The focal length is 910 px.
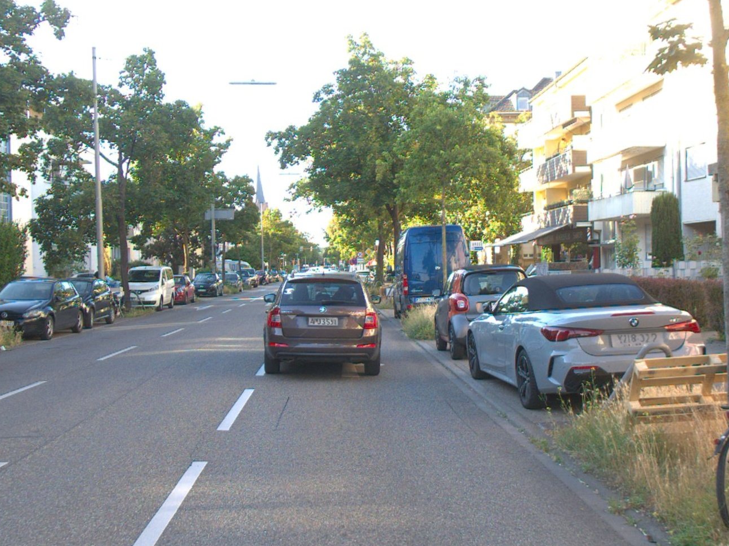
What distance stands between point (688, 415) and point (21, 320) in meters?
18.7

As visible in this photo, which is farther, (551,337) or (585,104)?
(585,104)

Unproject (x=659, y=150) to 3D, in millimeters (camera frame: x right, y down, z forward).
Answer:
(12656, -5024, 39278)

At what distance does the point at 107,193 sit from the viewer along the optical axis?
3785 cm

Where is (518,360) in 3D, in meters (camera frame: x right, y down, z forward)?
(1.76, 0.96, 10.42)

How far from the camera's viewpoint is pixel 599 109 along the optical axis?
156 ft

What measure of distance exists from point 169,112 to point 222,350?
2223cm

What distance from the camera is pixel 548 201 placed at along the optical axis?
178 feet

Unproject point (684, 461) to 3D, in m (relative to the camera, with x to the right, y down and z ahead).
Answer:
(2.26, 1.27, 6.47)

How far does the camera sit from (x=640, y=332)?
9.39 metres

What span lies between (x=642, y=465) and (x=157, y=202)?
29.0m

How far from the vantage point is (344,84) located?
123 feet

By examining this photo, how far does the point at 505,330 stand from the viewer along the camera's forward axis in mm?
11227

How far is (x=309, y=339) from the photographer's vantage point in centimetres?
1234

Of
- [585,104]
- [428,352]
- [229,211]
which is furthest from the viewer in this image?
[229,211]

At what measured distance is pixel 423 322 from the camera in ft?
68.5

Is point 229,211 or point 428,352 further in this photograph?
point 229,211

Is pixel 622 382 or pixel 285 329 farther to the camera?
pixel 285 329

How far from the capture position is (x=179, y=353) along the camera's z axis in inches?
659

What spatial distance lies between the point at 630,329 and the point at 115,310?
23332 mm

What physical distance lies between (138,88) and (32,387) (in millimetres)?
22080

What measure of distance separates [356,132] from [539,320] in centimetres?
2833

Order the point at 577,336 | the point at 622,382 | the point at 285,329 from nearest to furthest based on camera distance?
the point at 622,382 → the point at 577,336 → the point at 285,329
